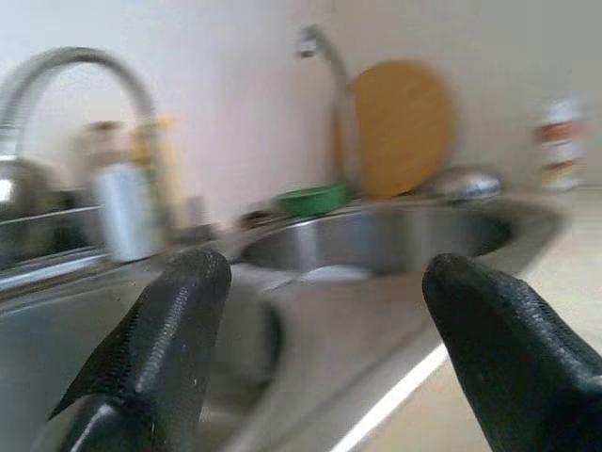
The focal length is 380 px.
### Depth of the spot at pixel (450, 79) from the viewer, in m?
about 0.796m

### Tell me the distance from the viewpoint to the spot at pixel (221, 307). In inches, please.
about 3.8in

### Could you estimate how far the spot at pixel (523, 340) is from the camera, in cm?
about 6.5cm

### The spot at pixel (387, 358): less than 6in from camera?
no

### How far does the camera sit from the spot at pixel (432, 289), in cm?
about 9.2cm

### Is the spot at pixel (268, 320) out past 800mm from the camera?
no

